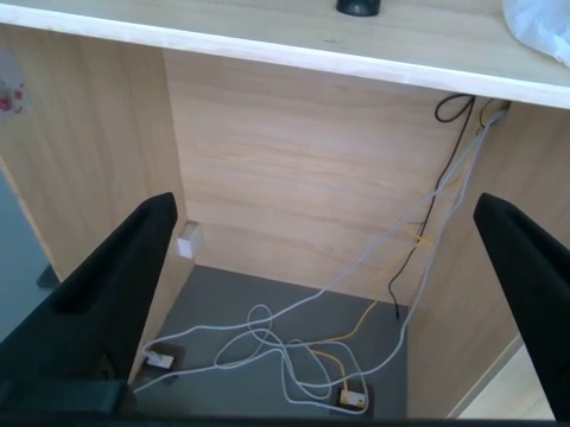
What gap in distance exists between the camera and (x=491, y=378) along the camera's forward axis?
2.035 ft

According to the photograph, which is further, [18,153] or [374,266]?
[374,266]

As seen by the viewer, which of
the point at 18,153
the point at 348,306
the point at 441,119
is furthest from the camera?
the point at 348,306

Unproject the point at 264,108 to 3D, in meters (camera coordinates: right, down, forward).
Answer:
(-0.047, -0.239, 0.901)

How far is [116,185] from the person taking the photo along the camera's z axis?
2.650 ft

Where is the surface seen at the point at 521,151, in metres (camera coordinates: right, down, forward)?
(0.399, -0.105, 0.646)

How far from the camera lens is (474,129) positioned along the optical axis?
0.82 m

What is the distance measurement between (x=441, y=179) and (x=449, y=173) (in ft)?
0.09

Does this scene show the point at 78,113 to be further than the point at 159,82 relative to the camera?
No

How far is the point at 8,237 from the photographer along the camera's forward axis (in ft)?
4.76

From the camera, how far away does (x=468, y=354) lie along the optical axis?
71.5cm

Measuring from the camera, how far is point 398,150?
2.944 ft

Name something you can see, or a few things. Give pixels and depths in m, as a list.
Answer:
- floor [301,356]: 1.114 m

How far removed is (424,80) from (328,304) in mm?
984

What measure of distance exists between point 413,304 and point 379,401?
29.6 centimetres

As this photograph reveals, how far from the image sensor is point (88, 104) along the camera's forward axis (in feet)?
2.23

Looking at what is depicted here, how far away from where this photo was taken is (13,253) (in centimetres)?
140.7

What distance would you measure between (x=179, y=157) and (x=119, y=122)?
10.68 inches
